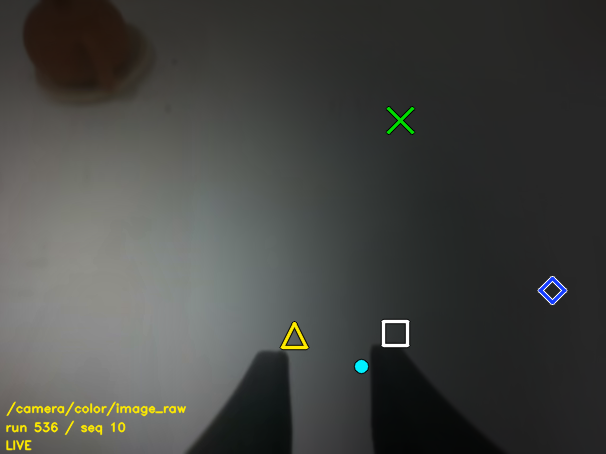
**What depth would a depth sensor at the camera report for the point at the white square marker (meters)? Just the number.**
0.340

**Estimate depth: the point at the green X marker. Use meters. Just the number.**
0.441

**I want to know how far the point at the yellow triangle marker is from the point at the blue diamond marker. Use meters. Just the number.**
0.157

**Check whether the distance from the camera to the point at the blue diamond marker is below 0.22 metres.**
No.

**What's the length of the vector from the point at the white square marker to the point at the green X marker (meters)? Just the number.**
0.177

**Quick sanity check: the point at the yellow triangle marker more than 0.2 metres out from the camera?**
Yes.

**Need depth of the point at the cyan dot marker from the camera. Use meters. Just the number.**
0.330

